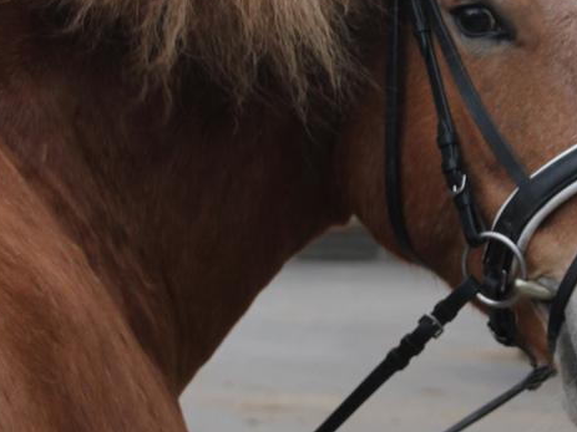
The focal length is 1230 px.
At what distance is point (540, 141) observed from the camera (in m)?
1.89

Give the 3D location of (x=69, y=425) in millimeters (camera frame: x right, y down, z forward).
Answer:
(-281, 271, 1658)

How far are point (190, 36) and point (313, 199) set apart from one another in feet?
1.41

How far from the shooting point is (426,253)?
2.12m

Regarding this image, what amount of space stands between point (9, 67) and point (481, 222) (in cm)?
78

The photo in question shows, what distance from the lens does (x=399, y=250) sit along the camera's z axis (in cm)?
222

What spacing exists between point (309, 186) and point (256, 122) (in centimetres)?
18

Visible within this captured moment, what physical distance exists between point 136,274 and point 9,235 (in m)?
0.36

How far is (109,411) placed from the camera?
1.71 meters

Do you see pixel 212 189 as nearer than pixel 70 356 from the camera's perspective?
No

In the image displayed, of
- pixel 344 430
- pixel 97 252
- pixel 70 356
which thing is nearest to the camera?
pixel 70 356

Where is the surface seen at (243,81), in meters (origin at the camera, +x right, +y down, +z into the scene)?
(-0.07, -0.22, 2.05)

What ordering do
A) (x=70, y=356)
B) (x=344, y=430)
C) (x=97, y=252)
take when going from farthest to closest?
1. (x=344, y=430)
2. (x=97, y=252)
3. (x=70, y=356)

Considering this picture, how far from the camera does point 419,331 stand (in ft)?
7.23

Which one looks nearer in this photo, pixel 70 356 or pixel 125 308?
pixel 70 356

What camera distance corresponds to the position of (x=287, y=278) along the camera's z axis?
2466 cm

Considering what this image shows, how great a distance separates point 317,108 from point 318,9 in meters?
0.23

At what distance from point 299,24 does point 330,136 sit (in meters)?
0.28

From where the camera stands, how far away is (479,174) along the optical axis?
1955mm

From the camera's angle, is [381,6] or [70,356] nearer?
[70,356]

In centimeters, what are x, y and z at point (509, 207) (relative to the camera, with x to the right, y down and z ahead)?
(34, -1, 189)

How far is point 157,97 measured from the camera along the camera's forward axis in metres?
2.09

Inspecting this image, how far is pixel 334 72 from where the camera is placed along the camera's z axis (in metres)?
2.05
